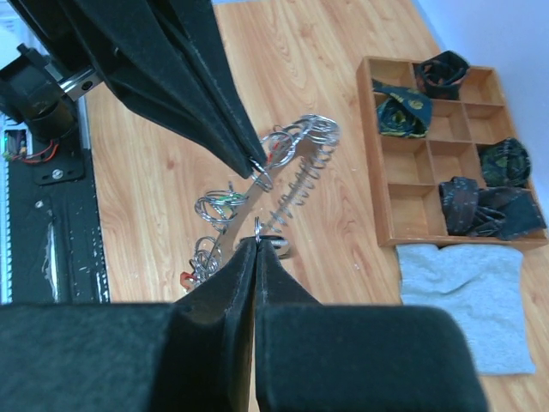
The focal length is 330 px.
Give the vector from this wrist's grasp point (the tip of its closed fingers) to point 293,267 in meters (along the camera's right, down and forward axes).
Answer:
(0.039, 0.075, 0.347)

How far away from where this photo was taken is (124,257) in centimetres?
47.4

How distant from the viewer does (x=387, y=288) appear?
0.50m

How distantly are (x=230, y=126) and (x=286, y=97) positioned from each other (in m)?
0.49

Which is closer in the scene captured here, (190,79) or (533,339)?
(190,79)

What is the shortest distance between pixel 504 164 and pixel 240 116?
1.718ft

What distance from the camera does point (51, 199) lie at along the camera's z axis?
0.49 metres

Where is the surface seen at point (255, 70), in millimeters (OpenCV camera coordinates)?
(-31, -250, 626)

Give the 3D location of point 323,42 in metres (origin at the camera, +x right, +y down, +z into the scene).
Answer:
(0.105, -0.327, 0.674)

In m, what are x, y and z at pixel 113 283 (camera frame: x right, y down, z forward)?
(-0.219, 0.110, 0.459)

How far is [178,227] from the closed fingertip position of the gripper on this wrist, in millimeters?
374

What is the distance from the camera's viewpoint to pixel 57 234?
474 millimetres

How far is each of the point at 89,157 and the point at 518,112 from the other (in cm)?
74.9

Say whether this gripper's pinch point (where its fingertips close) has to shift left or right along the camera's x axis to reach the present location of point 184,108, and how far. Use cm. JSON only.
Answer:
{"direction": "left", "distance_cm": 3.4}

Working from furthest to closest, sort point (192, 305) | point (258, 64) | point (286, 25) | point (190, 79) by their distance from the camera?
point (286, 25) > point (258, 64) > point (190, 79) > point (192, 305)

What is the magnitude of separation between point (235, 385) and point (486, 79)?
0.77m

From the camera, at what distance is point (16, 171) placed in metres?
0.50

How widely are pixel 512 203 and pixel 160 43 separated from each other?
1.791 feet

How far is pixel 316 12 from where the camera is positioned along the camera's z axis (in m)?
0.70

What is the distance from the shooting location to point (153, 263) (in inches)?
18.69

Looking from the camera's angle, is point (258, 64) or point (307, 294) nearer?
point (307, 294)

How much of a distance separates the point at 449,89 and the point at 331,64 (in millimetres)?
220

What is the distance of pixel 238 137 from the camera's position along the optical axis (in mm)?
156

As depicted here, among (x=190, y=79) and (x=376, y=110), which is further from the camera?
(x=376, y=110)

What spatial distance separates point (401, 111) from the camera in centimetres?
57.6

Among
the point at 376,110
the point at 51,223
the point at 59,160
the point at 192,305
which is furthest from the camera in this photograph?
the point at 376,110

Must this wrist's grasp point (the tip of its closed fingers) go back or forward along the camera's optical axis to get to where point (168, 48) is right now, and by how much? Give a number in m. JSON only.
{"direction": "back", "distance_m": 0.026}
